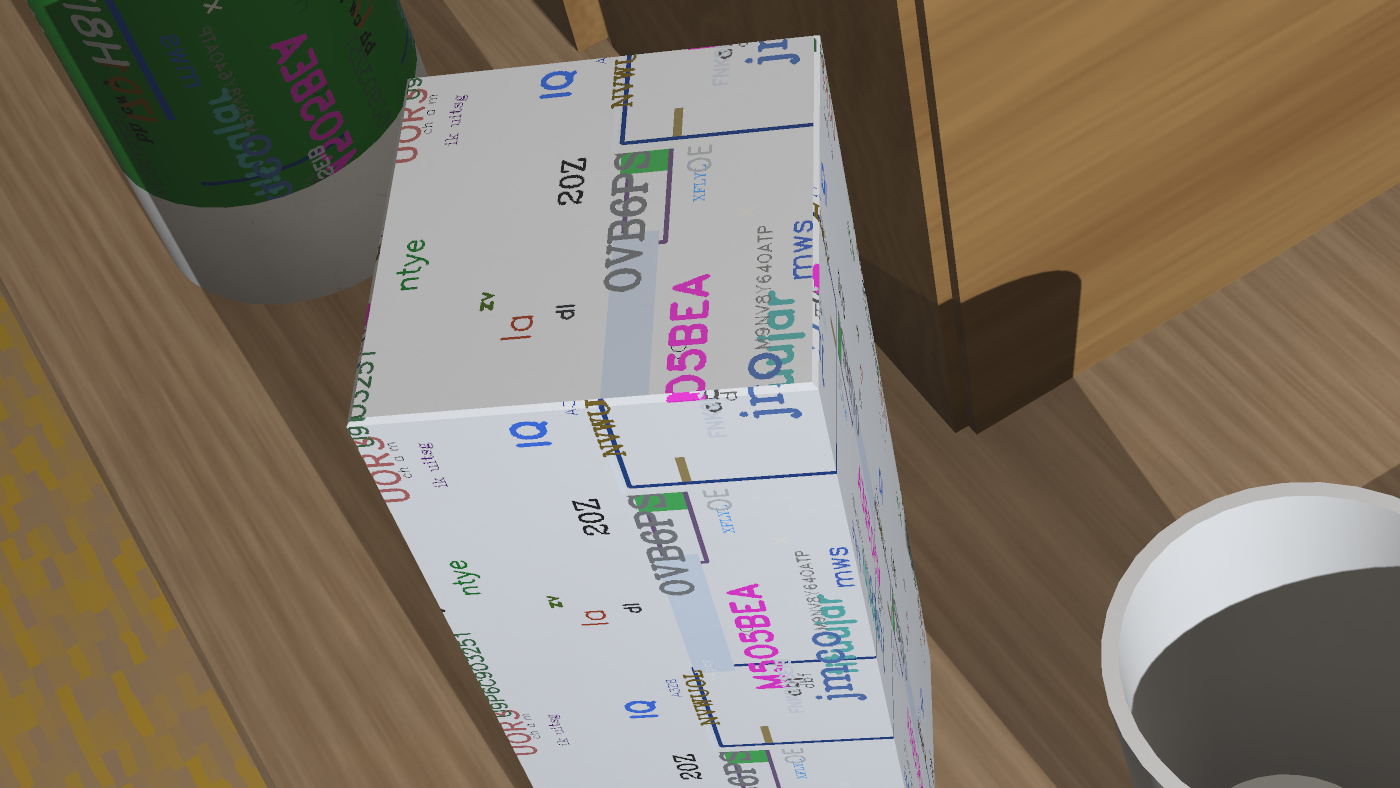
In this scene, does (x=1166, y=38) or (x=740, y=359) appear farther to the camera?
(x=1166, y=38)

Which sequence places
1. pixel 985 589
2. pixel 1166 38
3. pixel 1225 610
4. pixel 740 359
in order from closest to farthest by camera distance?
pixel 740 359 → pixel 1225 610 → pixel 1166 38 → pixel 985 589

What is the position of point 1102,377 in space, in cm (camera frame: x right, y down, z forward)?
(9.9, -0.4, 51.5)

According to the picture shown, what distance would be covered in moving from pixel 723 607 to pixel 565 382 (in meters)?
0.056

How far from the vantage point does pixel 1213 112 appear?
47.4 cm

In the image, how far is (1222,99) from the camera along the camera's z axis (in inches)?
18.59

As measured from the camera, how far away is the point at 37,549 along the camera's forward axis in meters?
1.485

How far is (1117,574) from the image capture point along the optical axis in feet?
1.574

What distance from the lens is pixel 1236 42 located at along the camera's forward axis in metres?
0.461

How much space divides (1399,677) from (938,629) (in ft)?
0.369

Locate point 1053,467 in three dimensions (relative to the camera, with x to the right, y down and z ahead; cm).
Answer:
(8.5, 1.8, 50.1)

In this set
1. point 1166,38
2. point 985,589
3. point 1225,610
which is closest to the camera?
point 1225,610

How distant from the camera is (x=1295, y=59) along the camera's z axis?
18.77 inches

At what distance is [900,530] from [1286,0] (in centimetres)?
15.3

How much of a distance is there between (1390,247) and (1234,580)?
16.6cm

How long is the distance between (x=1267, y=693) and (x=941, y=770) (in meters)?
0.076

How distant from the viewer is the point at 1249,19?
45.8 centimetres

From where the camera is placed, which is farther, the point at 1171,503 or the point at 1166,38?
the point at 1171,503

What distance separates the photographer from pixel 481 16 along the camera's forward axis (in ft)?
2.098

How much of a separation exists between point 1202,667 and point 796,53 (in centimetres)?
15.8

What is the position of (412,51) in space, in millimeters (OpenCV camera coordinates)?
(-78, -93, 567)

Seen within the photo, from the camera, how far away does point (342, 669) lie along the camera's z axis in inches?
19.75
